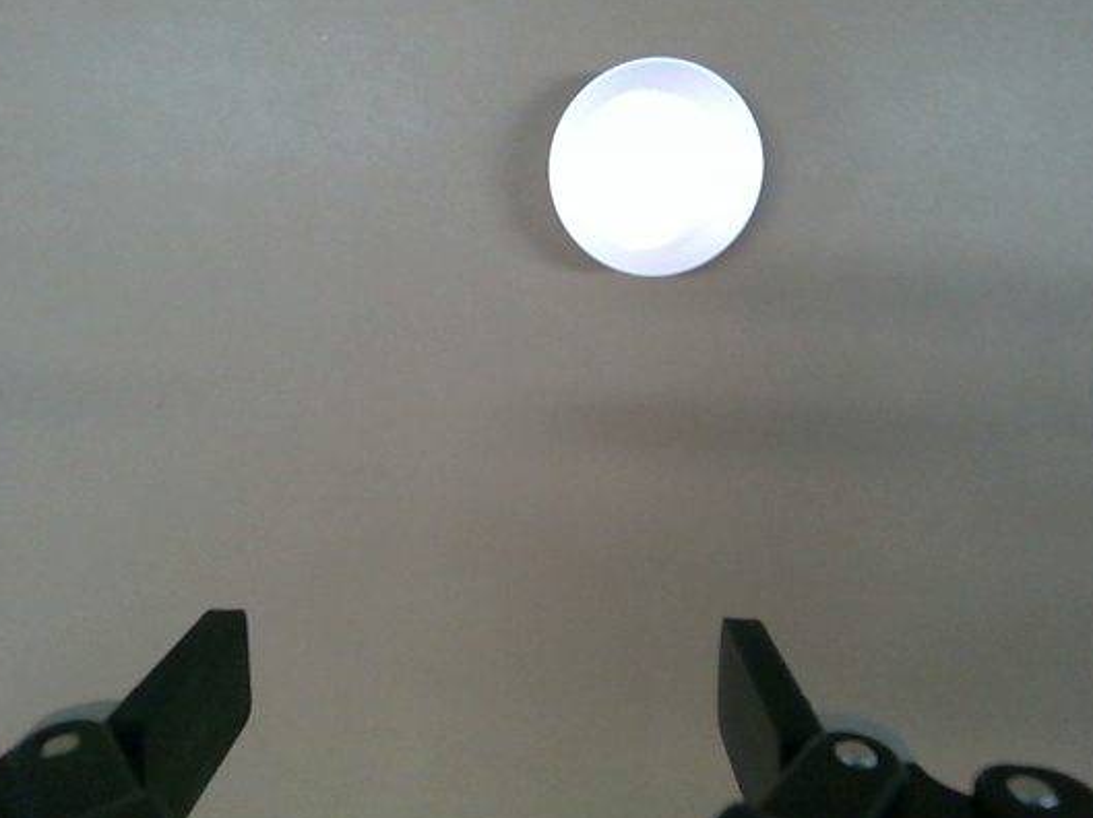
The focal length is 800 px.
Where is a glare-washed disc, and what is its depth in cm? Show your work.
Position in the image: (653, 166)
Opposite edges: (548, 167), (765, 167)
Span in the image = 765 − 548 = 217 px
Physical span ≈ 12.9 cm
Distance = focal length × physical span / span in the image = 800 × 12.9 / 217 = 47.6 cm
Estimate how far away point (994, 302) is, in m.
0.51
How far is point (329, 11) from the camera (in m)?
0.47
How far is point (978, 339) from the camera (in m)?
0.52
